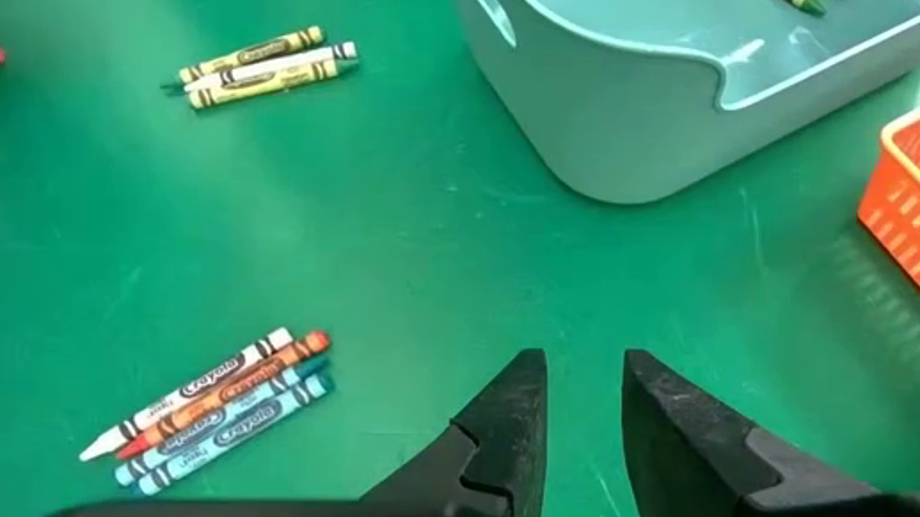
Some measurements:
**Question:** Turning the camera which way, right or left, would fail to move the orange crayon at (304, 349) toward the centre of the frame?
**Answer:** right

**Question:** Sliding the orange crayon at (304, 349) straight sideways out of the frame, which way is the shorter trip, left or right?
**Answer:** left

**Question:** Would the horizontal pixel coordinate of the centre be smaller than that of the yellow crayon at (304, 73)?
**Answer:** no

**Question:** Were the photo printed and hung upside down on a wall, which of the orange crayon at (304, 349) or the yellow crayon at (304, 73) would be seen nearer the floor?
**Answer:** the yellow crayon

